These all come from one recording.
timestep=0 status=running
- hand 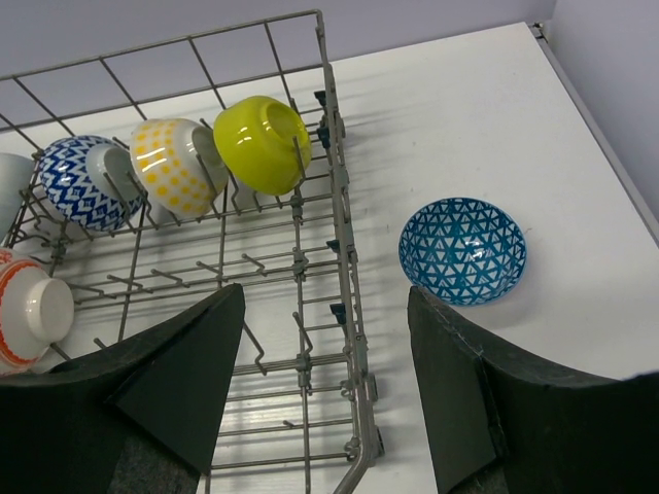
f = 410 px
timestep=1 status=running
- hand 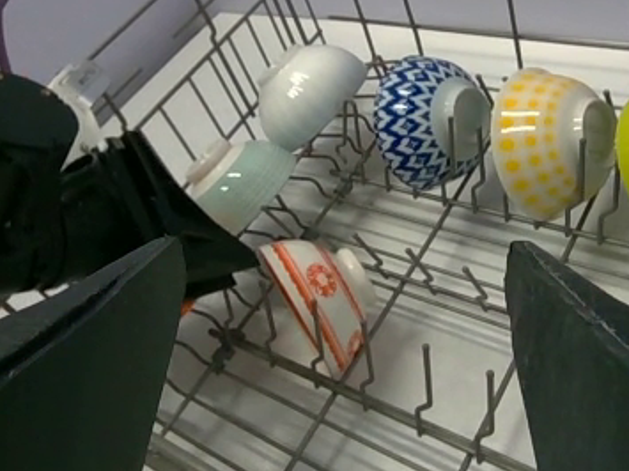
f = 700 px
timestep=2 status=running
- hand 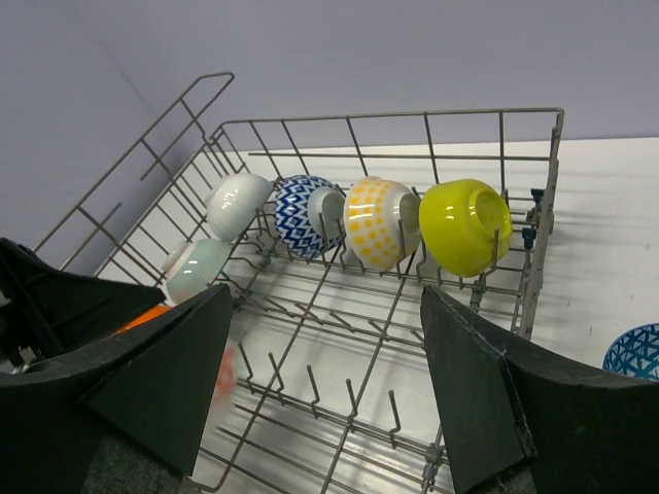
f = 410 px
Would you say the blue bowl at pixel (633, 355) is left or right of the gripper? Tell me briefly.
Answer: Looks like right.
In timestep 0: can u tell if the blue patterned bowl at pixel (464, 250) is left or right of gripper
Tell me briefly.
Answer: Easy: right.
